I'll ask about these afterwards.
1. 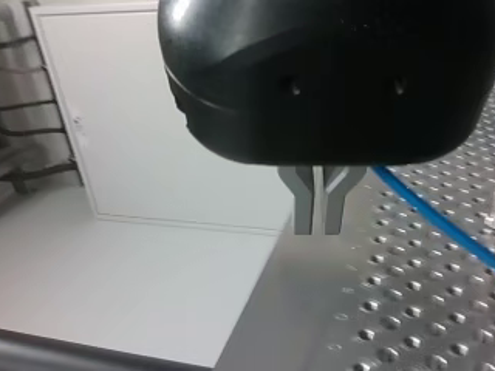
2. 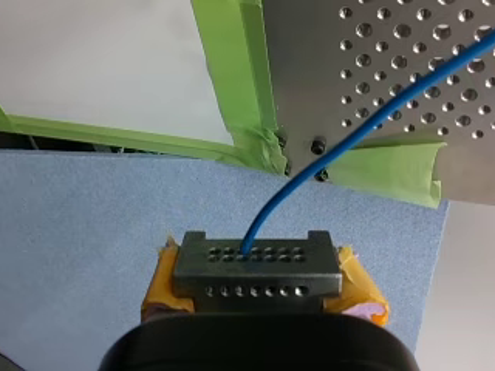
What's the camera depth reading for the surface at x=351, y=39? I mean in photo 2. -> 0.27 m
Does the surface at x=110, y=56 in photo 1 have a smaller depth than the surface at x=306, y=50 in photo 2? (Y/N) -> N
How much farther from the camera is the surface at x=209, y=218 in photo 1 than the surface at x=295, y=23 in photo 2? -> 1.28 m
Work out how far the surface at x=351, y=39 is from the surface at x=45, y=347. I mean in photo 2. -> 0.66 m
